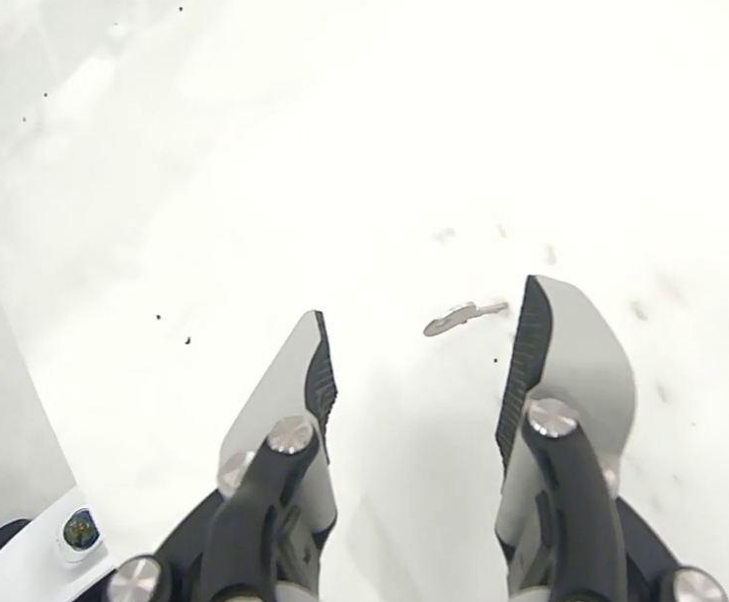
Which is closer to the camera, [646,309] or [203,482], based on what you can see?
[646,309]

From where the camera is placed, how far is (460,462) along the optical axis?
0.530 ft

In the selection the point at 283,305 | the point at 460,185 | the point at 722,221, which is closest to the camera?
the point at 722,221

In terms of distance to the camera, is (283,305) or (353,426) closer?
(353,426)

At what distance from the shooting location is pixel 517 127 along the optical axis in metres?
0.178

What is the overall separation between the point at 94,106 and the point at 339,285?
207 mm

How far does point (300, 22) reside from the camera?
0.758 ft

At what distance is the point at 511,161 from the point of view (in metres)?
0.176

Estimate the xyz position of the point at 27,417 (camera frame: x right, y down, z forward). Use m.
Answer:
(-0.806, 0.277, 1.128)

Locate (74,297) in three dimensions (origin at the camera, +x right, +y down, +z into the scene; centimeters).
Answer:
(-15.6, -0.3, 25.9)

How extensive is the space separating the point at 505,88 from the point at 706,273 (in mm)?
102

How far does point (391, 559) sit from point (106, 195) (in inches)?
9.26

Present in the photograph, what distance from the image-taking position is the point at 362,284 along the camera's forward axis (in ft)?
0.622

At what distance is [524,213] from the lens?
0.170 m

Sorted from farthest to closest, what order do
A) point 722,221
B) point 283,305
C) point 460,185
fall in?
point 283,305 > point 460,185 > point 722,221

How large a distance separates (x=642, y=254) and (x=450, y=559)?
0.123m

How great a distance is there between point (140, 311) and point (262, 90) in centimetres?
12.4

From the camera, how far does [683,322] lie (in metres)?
0.144

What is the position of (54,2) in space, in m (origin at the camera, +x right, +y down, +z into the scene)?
(-0.215, -0.208, 0.325)

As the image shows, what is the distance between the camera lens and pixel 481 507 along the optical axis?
156 mm

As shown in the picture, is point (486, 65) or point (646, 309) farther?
point (486, 65)

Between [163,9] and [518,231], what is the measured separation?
0.817 ft

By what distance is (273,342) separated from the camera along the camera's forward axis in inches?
7.95
